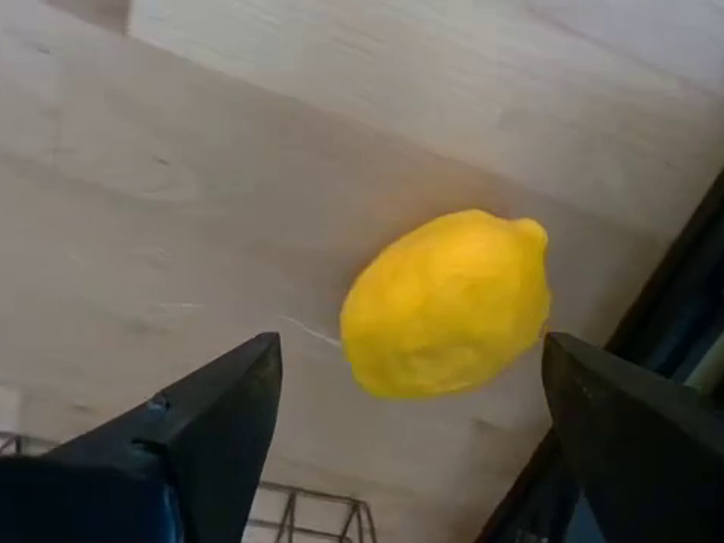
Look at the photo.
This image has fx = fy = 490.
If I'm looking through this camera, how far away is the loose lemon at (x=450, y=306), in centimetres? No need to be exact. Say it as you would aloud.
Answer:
Thirteen centimetres
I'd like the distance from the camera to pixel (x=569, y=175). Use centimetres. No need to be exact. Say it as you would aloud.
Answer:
Fifteen centimetres
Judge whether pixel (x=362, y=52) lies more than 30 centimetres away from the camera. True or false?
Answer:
False
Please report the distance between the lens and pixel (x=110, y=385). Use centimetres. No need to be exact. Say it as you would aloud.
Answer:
Twenty centimetres
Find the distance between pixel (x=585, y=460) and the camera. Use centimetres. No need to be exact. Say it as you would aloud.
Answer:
Nine centimetres
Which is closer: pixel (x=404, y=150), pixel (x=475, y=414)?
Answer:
Pixel (x=404, y=150)
